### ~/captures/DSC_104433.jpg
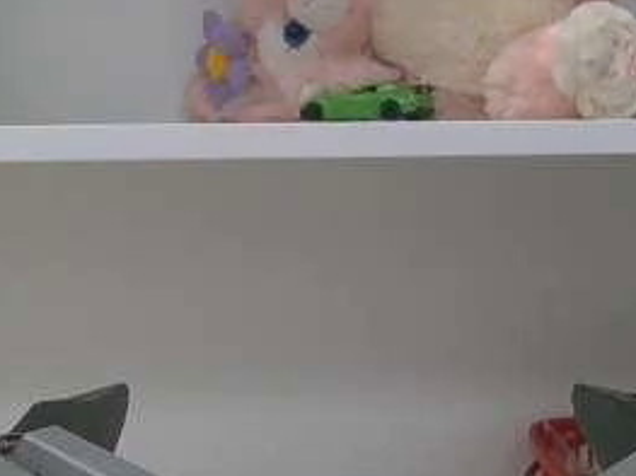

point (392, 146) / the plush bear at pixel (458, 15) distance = 0.15 m
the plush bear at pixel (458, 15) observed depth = 0.60 m
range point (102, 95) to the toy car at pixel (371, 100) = 0.25 m
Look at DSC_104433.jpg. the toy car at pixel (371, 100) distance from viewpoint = 0.55 m
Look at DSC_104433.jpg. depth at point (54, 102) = 0.70 m
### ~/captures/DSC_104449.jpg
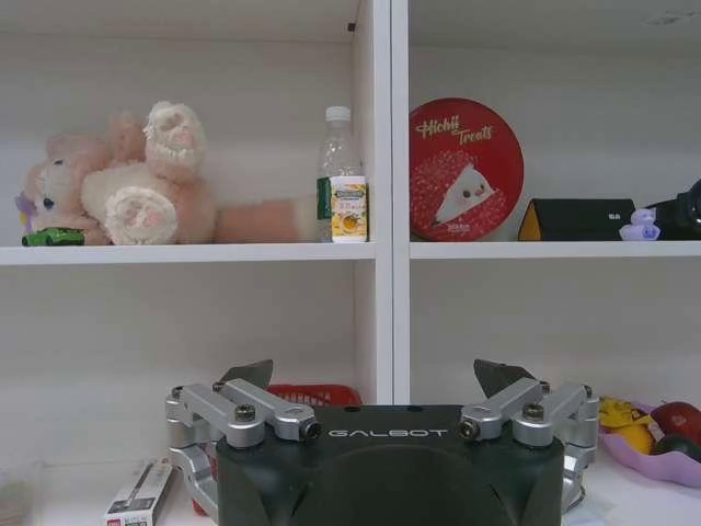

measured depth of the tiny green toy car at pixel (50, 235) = 0.50 m
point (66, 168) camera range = 0.57 m
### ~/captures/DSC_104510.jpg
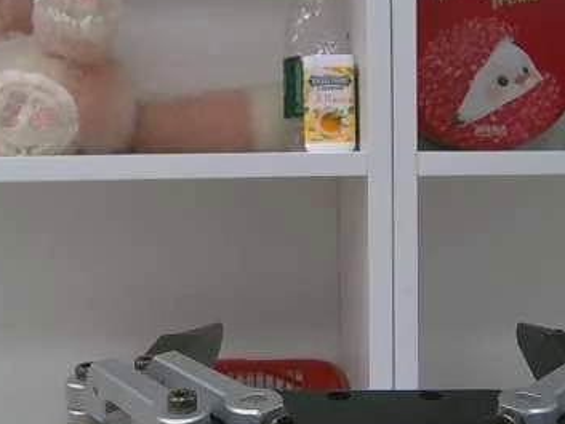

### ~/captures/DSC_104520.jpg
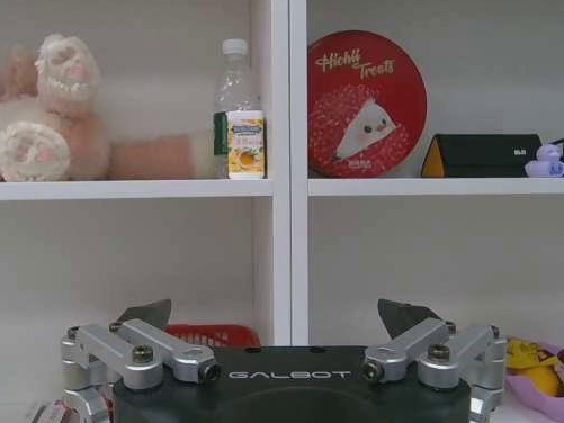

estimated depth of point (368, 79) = 0.65 m
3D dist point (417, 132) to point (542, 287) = 0.38 m
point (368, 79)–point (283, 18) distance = 0.22 m
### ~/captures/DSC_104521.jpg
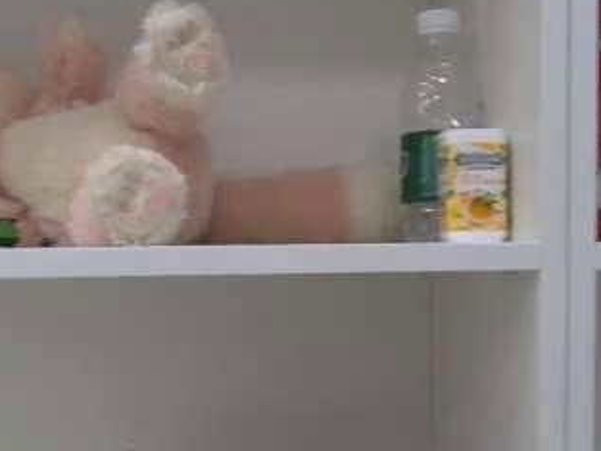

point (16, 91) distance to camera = 0.61 m
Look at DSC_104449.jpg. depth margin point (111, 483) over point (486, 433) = 0.49 m
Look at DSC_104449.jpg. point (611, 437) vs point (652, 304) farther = point (652, 304)
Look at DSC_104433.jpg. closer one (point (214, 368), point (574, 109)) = point (574, 109)
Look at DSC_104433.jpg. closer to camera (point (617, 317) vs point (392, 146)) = point (392, 146)
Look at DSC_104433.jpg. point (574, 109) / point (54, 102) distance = 0.38 m
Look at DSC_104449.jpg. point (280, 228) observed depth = 0.63 m
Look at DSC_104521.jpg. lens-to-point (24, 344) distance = 0.68 m
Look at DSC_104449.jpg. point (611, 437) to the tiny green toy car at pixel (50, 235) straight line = 0.81 m
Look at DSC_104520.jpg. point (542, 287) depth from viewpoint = 0.81 m
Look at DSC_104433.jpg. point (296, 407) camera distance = 0.74 m
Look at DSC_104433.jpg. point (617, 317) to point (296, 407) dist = 0.26 m
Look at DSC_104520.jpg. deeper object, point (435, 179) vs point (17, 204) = point (17, 204)
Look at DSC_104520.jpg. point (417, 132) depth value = 0.67 m
